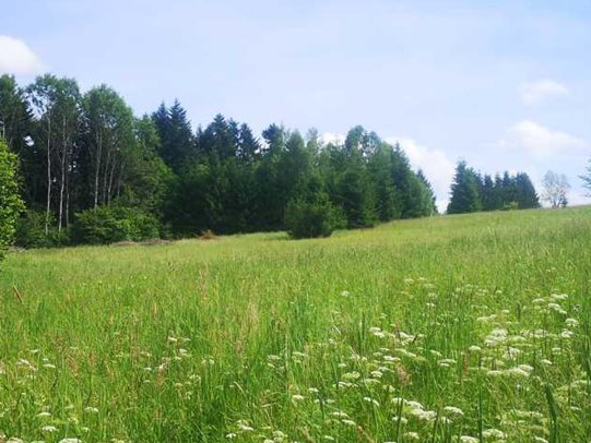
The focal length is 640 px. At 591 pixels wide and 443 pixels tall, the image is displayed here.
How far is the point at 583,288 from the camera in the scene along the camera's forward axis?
762cm

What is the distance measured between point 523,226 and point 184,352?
2119 centimetres

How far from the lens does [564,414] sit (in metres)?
3.53

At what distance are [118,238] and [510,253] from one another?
1653 inches

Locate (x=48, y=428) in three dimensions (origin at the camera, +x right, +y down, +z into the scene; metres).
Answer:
(-1.47, 1.23, 3.68)

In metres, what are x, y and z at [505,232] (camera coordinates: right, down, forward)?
(6.52, 0.39, 20.00)

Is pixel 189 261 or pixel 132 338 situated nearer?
pixel 132 338

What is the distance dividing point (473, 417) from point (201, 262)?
14613 mm

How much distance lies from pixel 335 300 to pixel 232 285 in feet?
9.41

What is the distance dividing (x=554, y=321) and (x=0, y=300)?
8.64m

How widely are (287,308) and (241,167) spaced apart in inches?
2316

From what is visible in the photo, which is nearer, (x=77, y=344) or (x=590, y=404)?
(x=590, y=404)

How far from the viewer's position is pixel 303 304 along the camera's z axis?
813 centimetres

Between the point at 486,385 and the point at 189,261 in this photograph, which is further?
the point at 189,261

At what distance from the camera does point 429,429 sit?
3372 millimetres

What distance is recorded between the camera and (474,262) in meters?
11.7

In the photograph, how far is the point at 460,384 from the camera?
14.3 ft

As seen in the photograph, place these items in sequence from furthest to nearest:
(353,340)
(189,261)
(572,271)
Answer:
1. (189,261)
2. (572,271)
3. (353,340)

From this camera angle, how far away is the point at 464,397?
13.7ft

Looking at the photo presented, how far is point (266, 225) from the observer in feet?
208

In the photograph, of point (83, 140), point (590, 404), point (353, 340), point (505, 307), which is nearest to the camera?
point (590, 404)

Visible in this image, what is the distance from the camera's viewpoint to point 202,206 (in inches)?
2511

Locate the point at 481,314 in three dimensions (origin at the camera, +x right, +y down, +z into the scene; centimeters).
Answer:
(199, 101, 685)
